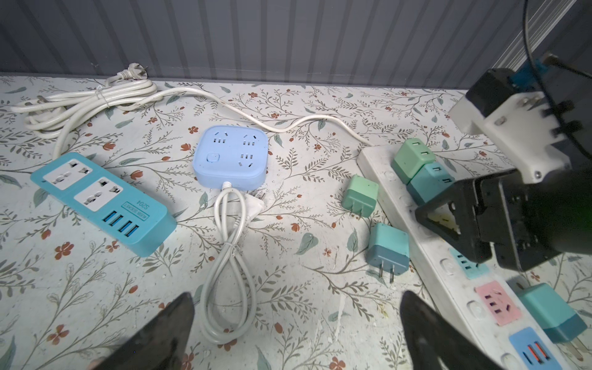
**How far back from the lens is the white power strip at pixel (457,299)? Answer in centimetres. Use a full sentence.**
The range from the camera to the white power strip at pixel (457,299) is 21.3 centimetres.

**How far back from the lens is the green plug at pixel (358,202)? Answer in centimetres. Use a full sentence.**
The range from the camera to the green plug at pixel (358,202) is 27.7 centimetres.

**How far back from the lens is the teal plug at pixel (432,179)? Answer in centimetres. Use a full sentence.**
The range from the camera to the teal plug at pixel (432,179) is 24.8 centimetres.

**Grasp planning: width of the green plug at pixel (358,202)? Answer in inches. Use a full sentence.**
The width across the green plug at pixel (358,202) works out to 1.6 inches.

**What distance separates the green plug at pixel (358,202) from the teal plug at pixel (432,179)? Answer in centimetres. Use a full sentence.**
The direct distance between the green plug at pixel (358,202) and the teal plug at pixel (432,179) works out to 8.9 centimetres.

